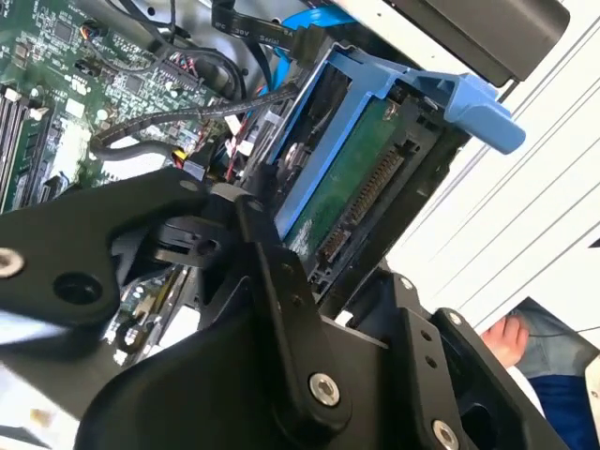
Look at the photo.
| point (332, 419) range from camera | 62 mm |
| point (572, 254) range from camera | 398 mm |
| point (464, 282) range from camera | 418 mm |
